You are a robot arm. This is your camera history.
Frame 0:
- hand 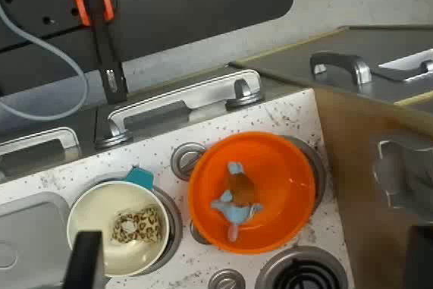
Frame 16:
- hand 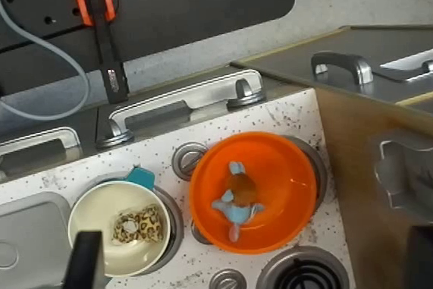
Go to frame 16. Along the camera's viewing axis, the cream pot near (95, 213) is 72.5 centimetres out.
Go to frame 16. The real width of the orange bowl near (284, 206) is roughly 15.9 centimetres.
